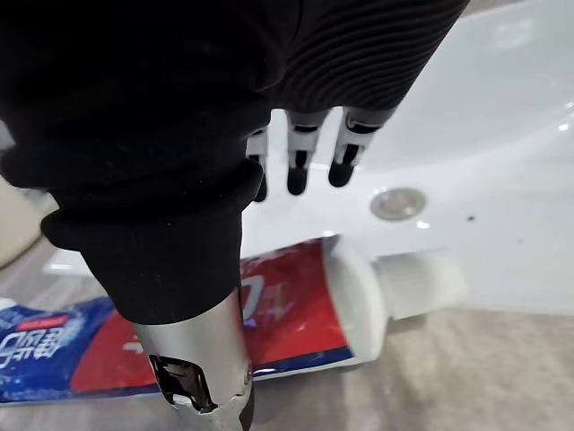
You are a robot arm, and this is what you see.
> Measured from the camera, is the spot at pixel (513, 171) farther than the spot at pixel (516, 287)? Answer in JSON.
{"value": true}
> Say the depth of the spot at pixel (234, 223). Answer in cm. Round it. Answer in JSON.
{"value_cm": 6}
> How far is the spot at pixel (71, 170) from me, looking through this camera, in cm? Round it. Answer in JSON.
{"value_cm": 4}
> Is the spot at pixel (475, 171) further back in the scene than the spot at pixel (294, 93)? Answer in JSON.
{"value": true}
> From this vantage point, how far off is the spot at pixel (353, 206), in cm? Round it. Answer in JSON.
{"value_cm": 33}
